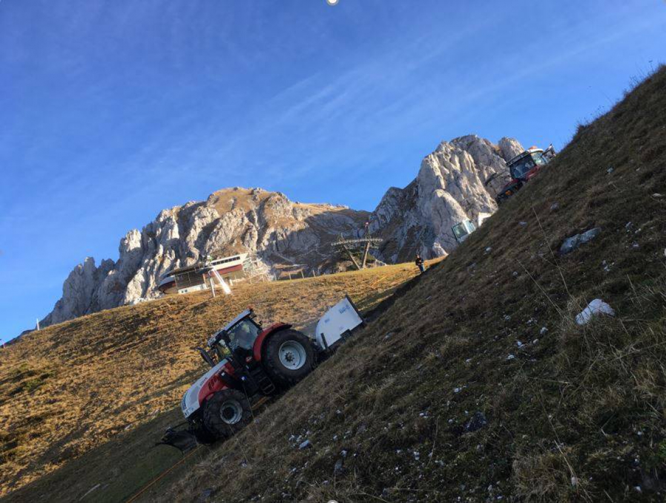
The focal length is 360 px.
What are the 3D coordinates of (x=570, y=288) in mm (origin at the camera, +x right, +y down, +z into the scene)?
(3601, 561, 5430)

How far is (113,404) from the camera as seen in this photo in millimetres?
23391

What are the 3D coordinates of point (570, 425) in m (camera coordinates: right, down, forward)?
(1.96, 1.44, 2.95)

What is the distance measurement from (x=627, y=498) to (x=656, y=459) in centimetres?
33

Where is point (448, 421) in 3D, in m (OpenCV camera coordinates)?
(1.27, 1.87, 3.93)

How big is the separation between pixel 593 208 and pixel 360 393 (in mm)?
6233

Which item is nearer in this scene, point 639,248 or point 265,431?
point 639,248

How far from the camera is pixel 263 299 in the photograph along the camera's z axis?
38.2m

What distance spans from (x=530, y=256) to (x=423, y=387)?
450 cm

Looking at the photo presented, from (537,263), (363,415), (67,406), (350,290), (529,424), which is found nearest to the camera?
(529,424)

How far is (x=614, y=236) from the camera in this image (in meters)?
6.04

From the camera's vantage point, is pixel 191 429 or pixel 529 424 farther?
pixel 191 429

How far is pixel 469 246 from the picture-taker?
587 inches

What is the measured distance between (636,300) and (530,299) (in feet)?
6.36

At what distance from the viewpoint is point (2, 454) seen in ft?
66.4

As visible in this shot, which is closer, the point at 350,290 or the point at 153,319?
the point at 350,290

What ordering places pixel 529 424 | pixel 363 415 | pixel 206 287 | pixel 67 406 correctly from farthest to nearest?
pixel 206 287 → pixel 67 406 → pixel 363 415 → pixel 529 424

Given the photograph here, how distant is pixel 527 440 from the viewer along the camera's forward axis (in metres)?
3.06

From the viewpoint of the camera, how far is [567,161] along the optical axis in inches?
524

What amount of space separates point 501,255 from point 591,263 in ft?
13.3

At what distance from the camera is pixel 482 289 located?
7785 millimetres

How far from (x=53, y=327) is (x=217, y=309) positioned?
29499 mm

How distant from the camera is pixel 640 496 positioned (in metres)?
2.14
